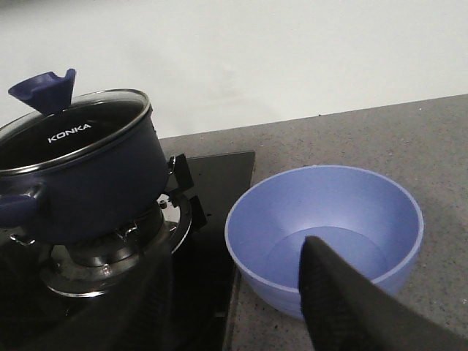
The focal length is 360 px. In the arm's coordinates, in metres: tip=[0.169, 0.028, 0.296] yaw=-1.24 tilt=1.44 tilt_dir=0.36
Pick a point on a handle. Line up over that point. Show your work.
Handle: at (46, 91)
Going straight down, the gripper lands: below the image
Offset right in the image ≈ -0.174 m
Offset up in the image ≈ 0.249 m
Image right, in the arm's axes = (cos(yaw), sin(yaw)) = (cos(-1.24), sin(-1.24)) = (0.325, -0.946)
Image up, in the arm's axes = (-sin(yaw), cos(yaw)) = (0.946, 0.325)
Move = offset right × image right + offset up × image up = -0.174 × (0.325, -0.946) + 0.249 × (0.946, 0.325) = (0.179, 0.246) m
New position = tip + move = (0.169, 0.028) + (0.179, 0.246) = (0.348, 0.274) m
Distance to move = √(0.179² + 0.246²) = 0.304 m
Lined up before the move (within 0.02 m)? 0.304 ≥ 0.02, so no
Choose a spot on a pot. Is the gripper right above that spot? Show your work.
Pot: at (83, 164)
Going straight down, the gripper lands: below the image
Offset right in the image ≈ -0.134 m
Offset up in the image ≈ 0.178 m
Image right, in the arm's axes = (cos(yaw), sin(yaw)) = (cos(-1.24), sin(-1.24)) = (0.325, -0.946)
Image up, in the arm's axes = (-sin(yaw), cos(yaw)) = (0.946, 0.325)
Move = offset right × image right + offset up × image up = -0.134 × (0.325, -0.946) + 0.178 × (0.946, 0.325) = (0.125, 0.185) m
New position = tip + move = (0.169, 0.028) + (0.125, 0.185) = (0.294, 0.213) m
Distance to move = √(0.125² + 0.185²) = 0.223 m
Lined up (within 0.02 m)? 0.223 ≥ 0.02, so no
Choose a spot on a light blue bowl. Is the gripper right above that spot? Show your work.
Light blue bowl: at (349, 206)
Going straight down, the gripper lands: below the image
Offset right in the image ≈ 0.083 m
Offset up in the image ≈ 0.200 m
Image right, in the arm's axes = (cos(yaw), sin(yaw)) = (cos(-1.24), sin(-1.24)) = (0.325, -0.946)
Image up, in the arm's axes = (-sin(yaw), cos(yaw)) = (0.946, 0.325)
Move = offset right × image right + offset up × image up = 0.083 × (0.325, -0.946) + 0.200 × (0.946, 0.325) = (0.216, -0.014) m
New position = tip + move = (0.169, 0.028) + (0.216, -0.014) = (0.385, 0.014) m
Distance to move = √(0.216² + (-0.014)²) = 0.216 m
Lined up (within 0.02 m)? 0.216 ≥ 0.02, so no
